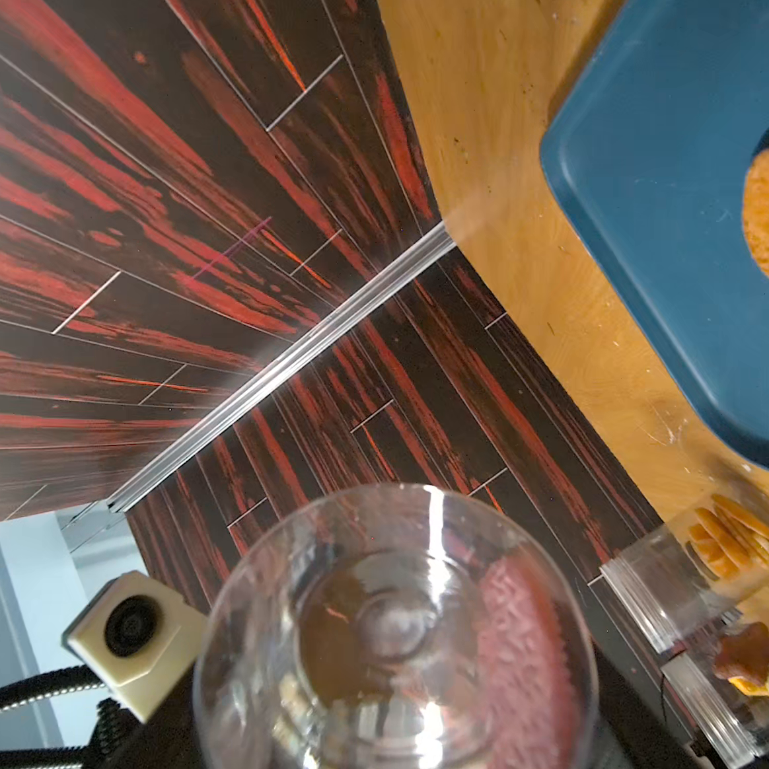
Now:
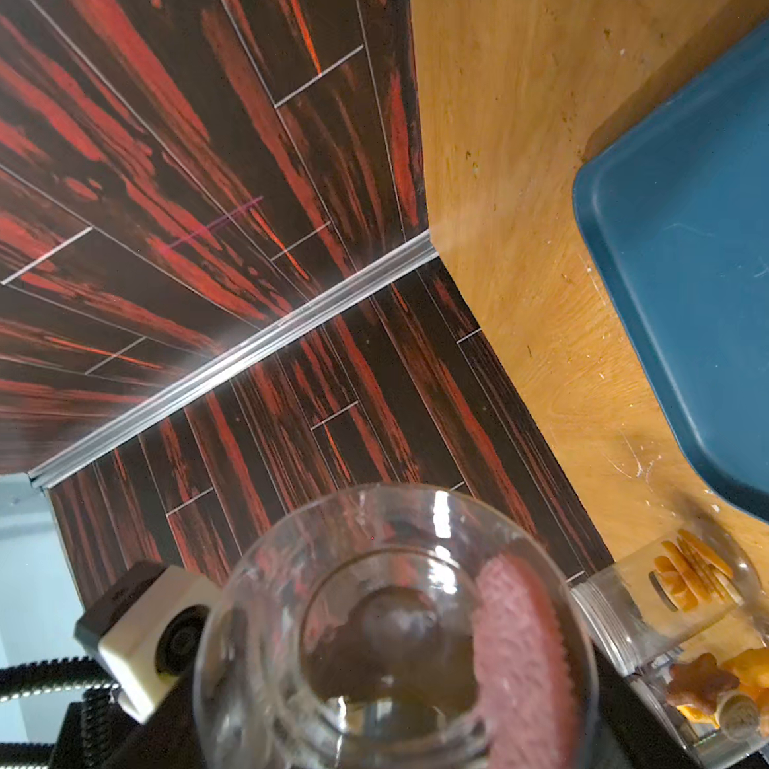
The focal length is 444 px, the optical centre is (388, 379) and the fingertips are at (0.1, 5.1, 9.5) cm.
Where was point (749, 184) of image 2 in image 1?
[688, 128]
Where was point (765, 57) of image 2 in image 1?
out of view
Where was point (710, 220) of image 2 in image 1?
[665, 170]
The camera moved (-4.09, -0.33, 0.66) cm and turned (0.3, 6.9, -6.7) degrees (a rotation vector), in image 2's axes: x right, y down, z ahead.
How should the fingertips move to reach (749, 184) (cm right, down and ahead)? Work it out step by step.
Same point in image 1: (688, 128)
Lens distortion: small
With the camera's turn undone = (688, 128) rotated by (-0.3, -6.9, 6.7) degrees = (639, 180)
Parallax in x = 639 - 749 = -110 px
Pixels from centre = 639 - 388 = 251 px
Depth = (focal length * move right - pixels from centre * move ahead) / parallax = (444 * (-4.09) - 251 * 0.66) / (-110) = (-1815.96 - 165.66) / (-110) = -1981.62 / (-110) = 18.0 cm
Right of the camera ~ 14.6 cm
Down from the camera ~ -7.4 cm
Offset = (right, down, depth) - fingertips = (14.6, -7.4, 18.0) - (0.1, 5.1, 9.5) = (14.5, -12.5, 8.5) cm
Between the fingers? no
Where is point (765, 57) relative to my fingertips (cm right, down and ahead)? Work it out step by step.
Same point in image 1: out of view, so can't triangulate
Depth ~ 15.0 cm
Right of the camera ~ 12.8 cm
Down from the camera ~ -10.2 cm
Offset = (right, down, depth) - fingertips = (12.8, -10.2, 15.0) - (0.1, 5.1, 9.5) = (12.7, -15.3, 5.5) cm
Between the fingers? no
